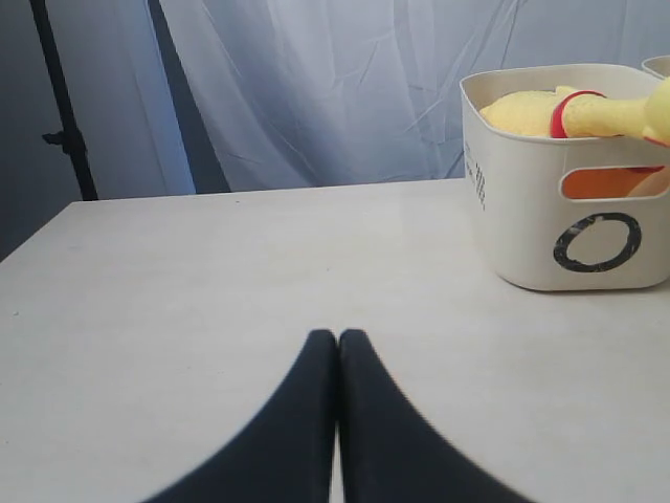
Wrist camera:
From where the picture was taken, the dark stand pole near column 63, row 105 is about 0.79 meters away.
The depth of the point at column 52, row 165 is 1.12 meters.
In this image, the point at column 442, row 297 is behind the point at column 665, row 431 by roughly 0.14 meters.
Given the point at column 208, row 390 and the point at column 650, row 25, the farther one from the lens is the point at column 650, row 25.
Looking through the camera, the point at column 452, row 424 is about 0.34 meters away.
